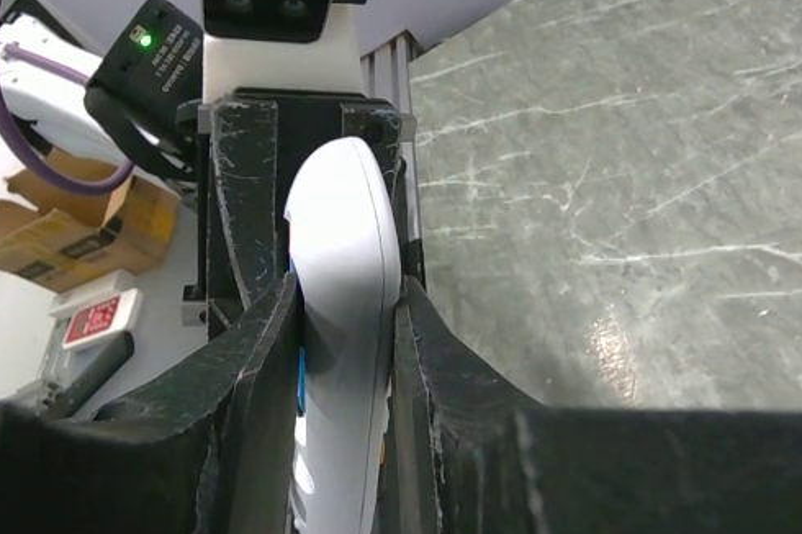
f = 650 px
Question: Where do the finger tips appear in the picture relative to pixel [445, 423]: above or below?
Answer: above

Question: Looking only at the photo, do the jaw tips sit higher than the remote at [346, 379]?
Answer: yes

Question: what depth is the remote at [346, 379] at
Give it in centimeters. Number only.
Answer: 14.1

